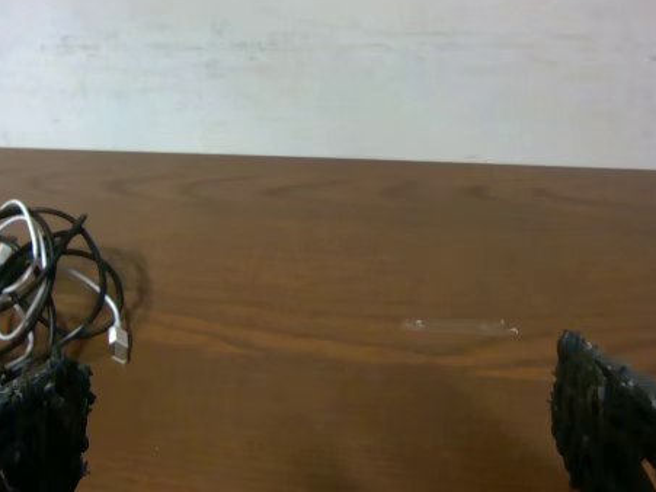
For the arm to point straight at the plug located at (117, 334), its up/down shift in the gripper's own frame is 0.13 m down.
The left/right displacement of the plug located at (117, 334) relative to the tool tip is 0.14 m left.
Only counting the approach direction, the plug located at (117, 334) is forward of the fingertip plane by 0.20 m.
